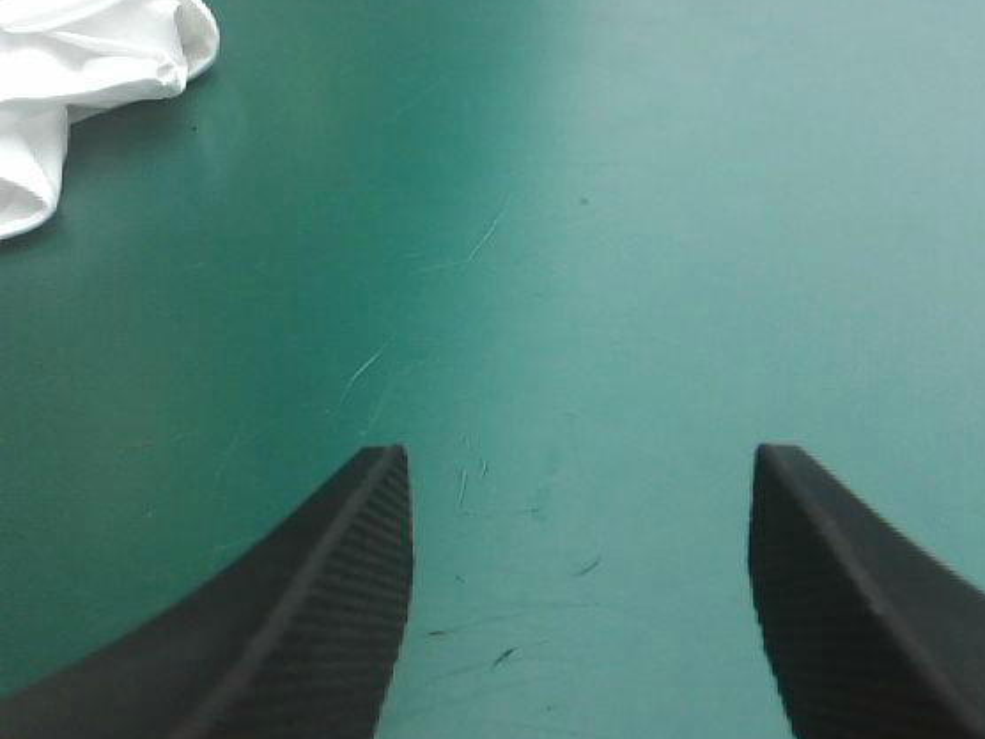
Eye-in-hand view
Input: Which direction and how far sideways to align the fingertips with the T-shirt at column 89, row 27? [mm]
Output: I need to move sideways to line up with the T-shirt at column 89, row 27, and the move is 205 mm to the left.
Input: Along the approach axis only, how far from the fingertips to the T-shirt at column 89, row 27? [mm]
Output: Along where the gripper points, the separation between its tips and the T-shirt at column 89, row 27 is 288 mm.
Input: wrist cam: the T-shirt at column 89, row 27 above or below the jaws' center line, how far
[mm]
Output: The end-effector-frame vertical offset from the gripper line to the T-shirt at column 89, row 27 comes out to 40 mm up.
